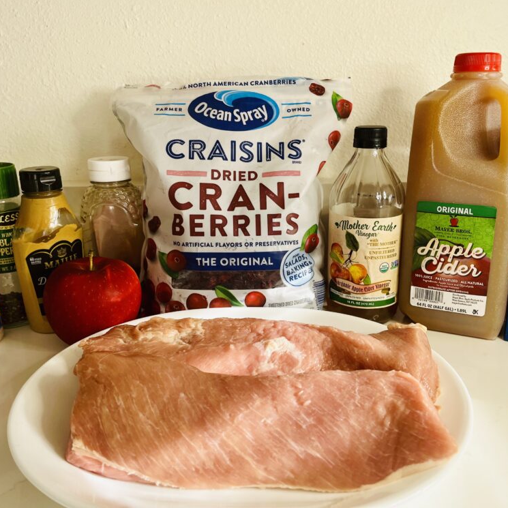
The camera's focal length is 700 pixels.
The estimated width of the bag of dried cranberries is 205 mm.
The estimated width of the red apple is 85 mm.
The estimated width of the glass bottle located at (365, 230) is 65 mm.
